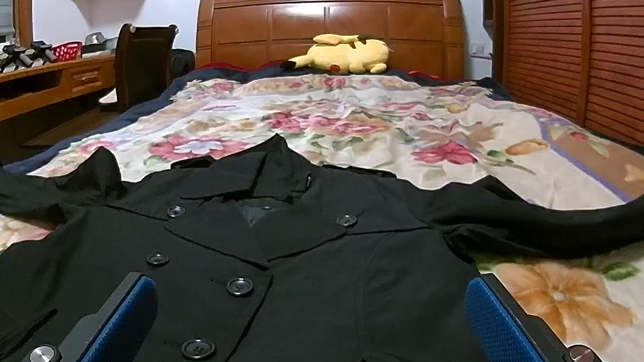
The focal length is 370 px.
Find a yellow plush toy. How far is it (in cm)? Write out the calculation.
Pixel: (341, 54)
Edge pixels: (307, 52), (387, 56)
Size in the image = √((387 - 307)² + (56 - 52)²) = 80 px
Physical size ≈ 36.8 cm
Distance from the camera = focal length · physical size / size in the image = 370 · 36.8 / 80 = 170.2 cm
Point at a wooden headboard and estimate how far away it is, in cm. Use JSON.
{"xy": [248, 30], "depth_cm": 185.7}
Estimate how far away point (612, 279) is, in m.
0.271
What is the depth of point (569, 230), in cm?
31.0
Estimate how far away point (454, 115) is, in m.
0.995
